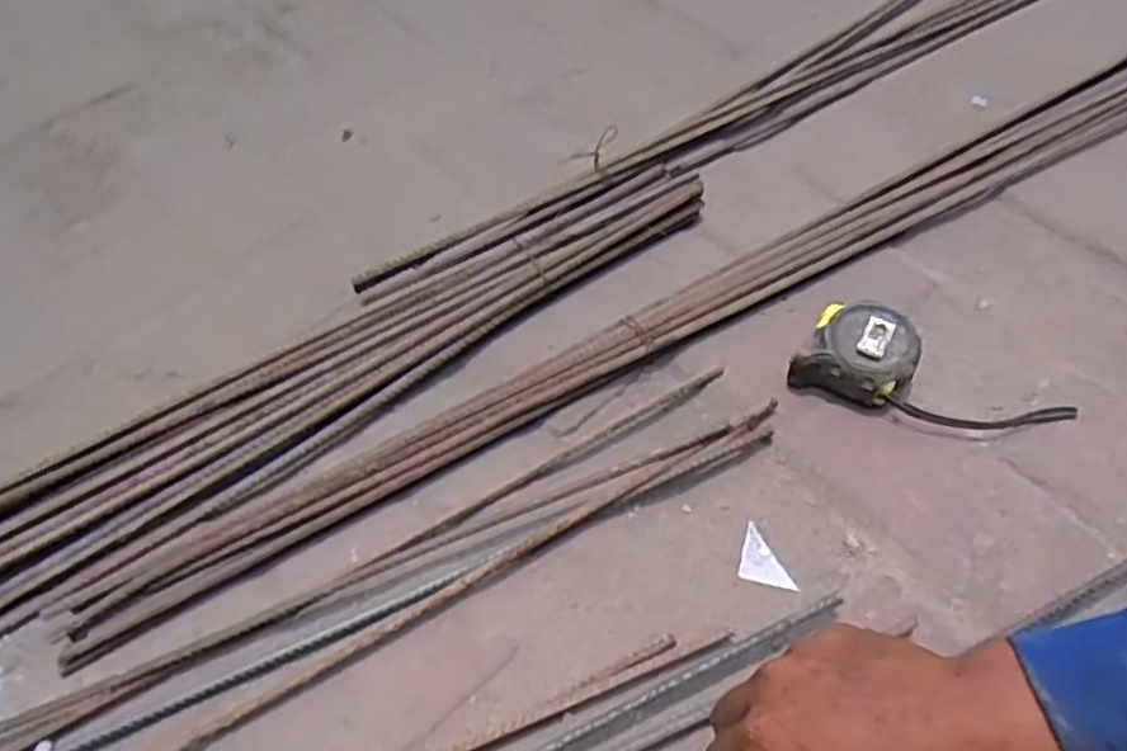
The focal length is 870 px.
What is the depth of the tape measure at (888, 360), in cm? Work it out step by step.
Edges: (804, 341), (1077, 415)
Physical size ≈ 20.1 cm
Apparent size = √((1077 - 804)² + (415 - 341)²) = 283 px
Depth = focal length · physical size / apparent size = 870 · 20.1 / 283 = 61.8 cm
